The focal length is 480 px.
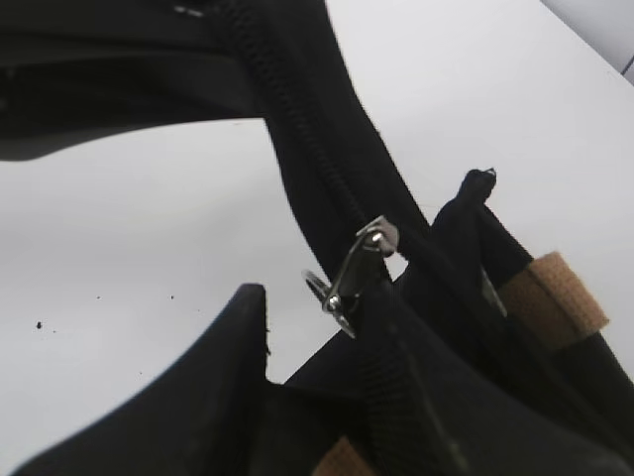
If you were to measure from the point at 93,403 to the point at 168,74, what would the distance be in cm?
28.3

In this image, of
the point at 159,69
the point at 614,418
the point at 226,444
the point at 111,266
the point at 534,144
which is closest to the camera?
the point at 226,444

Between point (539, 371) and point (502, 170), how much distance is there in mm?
290

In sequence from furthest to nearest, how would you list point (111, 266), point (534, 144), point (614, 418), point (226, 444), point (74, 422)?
point (534, 144)
point (111, 266)
point (74, 422)
point (614, 418)
point (226, 444)

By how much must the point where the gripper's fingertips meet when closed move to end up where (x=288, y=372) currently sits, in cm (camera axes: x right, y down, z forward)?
(-1.9, 7.5, 20.1)

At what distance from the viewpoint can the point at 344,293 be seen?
0.396 feet

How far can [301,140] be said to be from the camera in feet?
0.348

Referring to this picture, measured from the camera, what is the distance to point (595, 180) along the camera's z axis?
0.394 meters

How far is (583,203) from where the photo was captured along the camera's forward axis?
1.262 ft

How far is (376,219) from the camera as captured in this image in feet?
0.378

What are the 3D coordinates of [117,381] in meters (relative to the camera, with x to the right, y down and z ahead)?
(-0.133, 0.106, 0.323)

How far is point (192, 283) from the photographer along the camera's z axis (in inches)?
13.82

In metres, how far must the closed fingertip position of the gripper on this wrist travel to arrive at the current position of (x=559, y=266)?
0.089

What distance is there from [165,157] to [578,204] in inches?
13.04

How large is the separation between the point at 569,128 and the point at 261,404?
0.400 m

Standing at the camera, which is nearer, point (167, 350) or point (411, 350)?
point (411, 350)

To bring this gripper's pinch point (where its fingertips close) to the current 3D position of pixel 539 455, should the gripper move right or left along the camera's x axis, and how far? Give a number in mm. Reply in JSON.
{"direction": "right", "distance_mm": 27}

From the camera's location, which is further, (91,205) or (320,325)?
(91,205)

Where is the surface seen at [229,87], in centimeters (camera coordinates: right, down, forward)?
(-2.1, -3.0, 11.2)

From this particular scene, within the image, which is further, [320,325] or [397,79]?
[397,79]

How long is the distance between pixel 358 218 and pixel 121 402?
0.272 m

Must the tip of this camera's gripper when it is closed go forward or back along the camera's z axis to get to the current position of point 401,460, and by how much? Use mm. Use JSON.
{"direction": "back", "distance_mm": 42}

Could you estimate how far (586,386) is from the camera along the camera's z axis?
15.5 centimetres

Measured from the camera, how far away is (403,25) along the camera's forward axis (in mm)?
476

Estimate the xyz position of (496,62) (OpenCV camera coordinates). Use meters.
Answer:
(0.164, -0.145, 0.453)

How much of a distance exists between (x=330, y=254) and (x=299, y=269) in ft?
0.773

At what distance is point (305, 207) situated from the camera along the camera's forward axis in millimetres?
116
